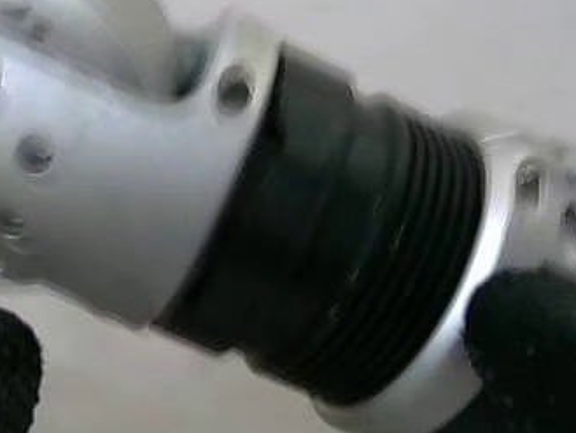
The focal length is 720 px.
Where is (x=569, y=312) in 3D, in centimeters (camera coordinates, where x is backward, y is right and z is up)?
(-8.9, 3.3, -1.2)

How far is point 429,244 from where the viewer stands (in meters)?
0.126

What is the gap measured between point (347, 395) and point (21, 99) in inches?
3.12

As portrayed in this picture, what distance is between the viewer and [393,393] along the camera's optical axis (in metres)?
0.134

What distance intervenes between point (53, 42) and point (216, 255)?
0.042m

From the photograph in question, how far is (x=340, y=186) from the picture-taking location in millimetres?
121

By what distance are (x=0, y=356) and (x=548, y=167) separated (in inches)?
4.12

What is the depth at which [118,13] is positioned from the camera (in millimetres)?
114

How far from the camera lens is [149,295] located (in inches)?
4.81

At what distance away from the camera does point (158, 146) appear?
11.2 cm

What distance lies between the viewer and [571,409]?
3.22 inches

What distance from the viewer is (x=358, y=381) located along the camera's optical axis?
13.3cm

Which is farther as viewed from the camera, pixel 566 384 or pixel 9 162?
pixel 9 162

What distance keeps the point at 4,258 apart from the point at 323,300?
5.6 cm

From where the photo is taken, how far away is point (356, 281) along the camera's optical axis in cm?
12.3

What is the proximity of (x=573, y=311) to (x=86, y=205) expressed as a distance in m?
0.072

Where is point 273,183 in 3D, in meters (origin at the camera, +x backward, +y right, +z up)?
(-0.118, -0.003, 0.005)

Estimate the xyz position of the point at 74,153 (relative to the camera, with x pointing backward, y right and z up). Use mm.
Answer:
(-110, -34, 10)
